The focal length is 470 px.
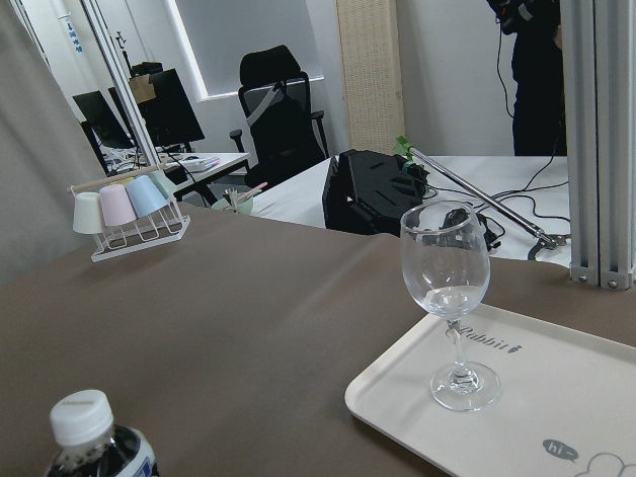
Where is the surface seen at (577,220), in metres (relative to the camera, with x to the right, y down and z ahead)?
(0.305, -0.021, 0.551)

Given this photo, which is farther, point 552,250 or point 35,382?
point 552,250

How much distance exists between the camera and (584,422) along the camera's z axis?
0.41 meters

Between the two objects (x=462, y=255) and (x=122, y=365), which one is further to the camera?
(x=122, y=365)

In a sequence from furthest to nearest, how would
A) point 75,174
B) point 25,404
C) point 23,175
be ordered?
point 75,174 > point 23,175 > point 25,404

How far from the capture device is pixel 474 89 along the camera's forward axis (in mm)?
2575

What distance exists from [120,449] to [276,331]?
390 millimetres

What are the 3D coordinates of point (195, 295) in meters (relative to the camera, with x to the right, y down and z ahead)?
(-0.218, 0.101, 0.837)

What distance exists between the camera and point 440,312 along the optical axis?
41.8 cm

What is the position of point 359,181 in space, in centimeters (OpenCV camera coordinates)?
(8.6, -11.9, 97.7)

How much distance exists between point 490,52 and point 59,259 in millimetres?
2239

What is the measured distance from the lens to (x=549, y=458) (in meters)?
0.39

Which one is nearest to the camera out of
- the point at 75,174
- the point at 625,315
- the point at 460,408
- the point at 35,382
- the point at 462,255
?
the point at 462,255

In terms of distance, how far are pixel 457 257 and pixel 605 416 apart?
7.80 inches

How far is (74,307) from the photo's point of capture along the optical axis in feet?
3.03

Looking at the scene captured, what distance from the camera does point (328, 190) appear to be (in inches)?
40.23

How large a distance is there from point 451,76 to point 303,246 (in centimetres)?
210.4

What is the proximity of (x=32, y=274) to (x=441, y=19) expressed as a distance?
2312mm

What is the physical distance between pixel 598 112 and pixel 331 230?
53.9 cm

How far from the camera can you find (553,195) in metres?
1.06

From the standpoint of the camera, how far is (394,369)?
53.5 cm

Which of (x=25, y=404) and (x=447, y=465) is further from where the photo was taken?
(x=25, y=404)

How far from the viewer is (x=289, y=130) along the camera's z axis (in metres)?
3.30
